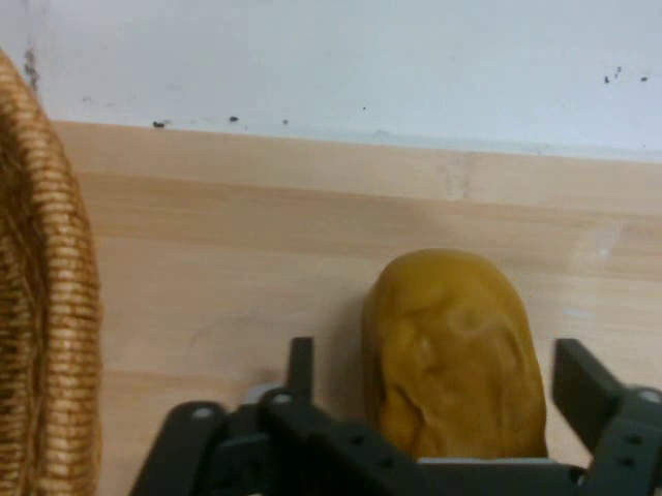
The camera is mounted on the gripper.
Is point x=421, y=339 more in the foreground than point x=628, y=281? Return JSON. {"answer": true}
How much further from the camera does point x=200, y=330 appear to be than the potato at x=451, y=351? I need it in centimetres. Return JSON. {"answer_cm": 6.2}
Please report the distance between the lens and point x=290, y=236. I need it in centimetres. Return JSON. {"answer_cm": 23.6}
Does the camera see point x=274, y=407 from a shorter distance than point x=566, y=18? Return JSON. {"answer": true}
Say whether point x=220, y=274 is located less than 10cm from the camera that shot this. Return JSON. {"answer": false}
